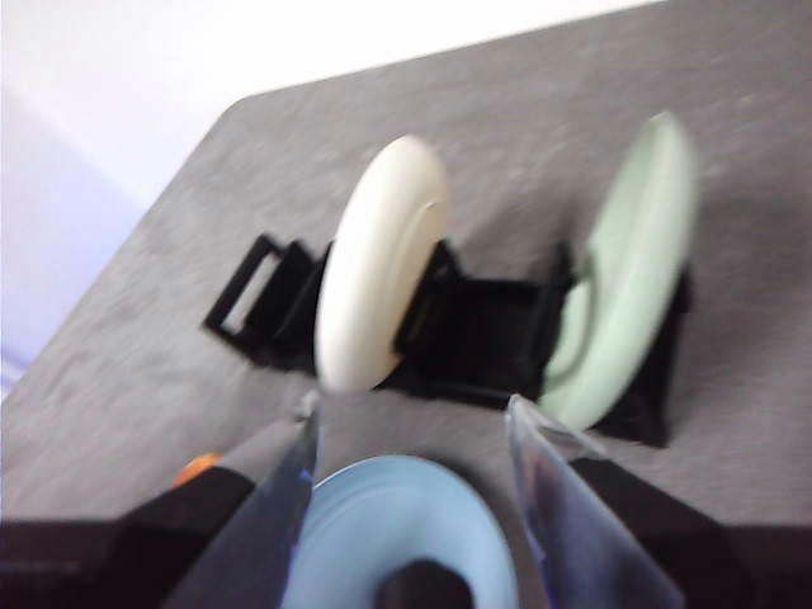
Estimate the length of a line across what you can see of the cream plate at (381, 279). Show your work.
True span ~ 17.9 cm
Opposite edges: (334, 391), (421, 140)
Span in the image = sqrt((421 - 334)**2 + (391 - 140)**2) = 266 px
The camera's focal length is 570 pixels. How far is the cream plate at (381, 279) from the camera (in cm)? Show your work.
Distance = focal length * true span / span in the image = 570 * 17.9 / 266 = 38.4 cm
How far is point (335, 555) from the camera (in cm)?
41.9
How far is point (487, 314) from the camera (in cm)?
48.3
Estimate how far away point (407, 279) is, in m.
0.404
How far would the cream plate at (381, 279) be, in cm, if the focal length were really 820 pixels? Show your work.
Distance = focal length * true span / span in the image = 820 * 17.9 / 266 = 55.2 cm
